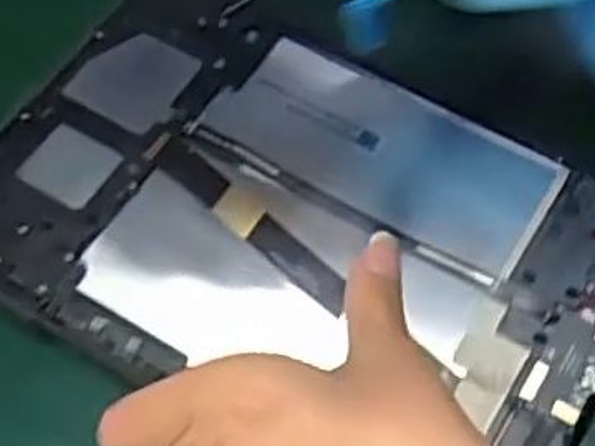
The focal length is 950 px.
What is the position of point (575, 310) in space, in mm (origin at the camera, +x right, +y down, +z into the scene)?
(98, 31, 325)

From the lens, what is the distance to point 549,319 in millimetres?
324

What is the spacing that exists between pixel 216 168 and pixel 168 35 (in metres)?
0.066

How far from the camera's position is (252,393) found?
269 mm

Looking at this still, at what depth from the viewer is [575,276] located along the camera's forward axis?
0.330m

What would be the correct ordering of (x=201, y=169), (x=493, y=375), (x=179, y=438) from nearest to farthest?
(x=179, y=438) → (x=493, y=375) → (x=201, y=169)

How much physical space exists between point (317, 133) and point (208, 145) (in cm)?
4.2

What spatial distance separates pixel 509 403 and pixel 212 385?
102mm

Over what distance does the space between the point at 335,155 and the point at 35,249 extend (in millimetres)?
115

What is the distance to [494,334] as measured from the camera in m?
0.327

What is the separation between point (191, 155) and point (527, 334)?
144 millimetres

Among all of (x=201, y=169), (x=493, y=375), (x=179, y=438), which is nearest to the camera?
(x=179, y=438)

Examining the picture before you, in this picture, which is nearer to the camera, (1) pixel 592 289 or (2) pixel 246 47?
(1) pixel 592 289

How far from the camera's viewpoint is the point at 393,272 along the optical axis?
0.332 meters

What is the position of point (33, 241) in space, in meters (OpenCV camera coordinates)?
(-0.094, 0.007, 0.358)

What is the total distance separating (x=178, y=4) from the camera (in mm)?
399

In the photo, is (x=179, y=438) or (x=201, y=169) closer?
(x=179, y=438)

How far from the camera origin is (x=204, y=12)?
0.398m

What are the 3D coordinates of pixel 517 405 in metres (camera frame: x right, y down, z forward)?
(0.074, 0.061, 0.312)

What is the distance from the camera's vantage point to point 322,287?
0.343 meters

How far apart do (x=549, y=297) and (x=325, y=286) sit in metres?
0.080

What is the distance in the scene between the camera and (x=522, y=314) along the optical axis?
326mm

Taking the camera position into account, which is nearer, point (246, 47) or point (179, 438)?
point (179, 438)
